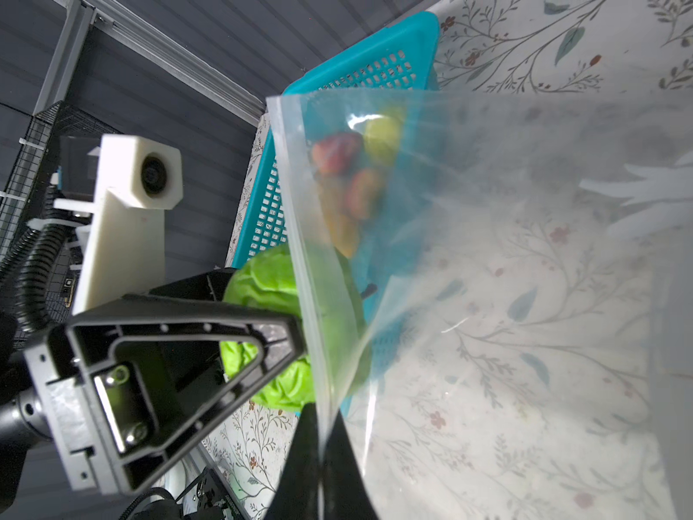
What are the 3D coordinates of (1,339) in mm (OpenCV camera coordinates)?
(-177, 38, 135)

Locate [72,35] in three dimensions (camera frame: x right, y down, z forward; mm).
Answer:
(-502, -386, 483)

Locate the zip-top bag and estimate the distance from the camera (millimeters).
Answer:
(506, 270), 268 millimeters

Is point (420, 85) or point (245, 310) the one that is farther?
point (420, 85)

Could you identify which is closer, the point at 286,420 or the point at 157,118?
the point at 286,420

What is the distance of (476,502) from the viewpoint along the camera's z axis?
0.809 ft

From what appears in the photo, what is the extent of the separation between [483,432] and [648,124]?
249 millimetres

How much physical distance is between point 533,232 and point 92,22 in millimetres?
795

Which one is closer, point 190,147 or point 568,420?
point 568,420

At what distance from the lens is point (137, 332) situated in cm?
10.1

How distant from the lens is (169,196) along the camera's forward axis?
0.493ft

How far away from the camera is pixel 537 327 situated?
24.5cm

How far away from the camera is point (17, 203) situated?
1.457 feet

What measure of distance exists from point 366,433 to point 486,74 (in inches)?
15.15

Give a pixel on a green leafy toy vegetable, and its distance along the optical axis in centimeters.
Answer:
(264, 278), 13.1 centimeters

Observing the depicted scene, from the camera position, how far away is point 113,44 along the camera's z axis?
0.54 metres

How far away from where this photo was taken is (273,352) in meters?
0.11

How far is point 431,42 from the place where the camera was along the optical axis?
24.5 centimetres

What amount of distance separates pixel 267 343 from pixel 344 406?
0.25 m
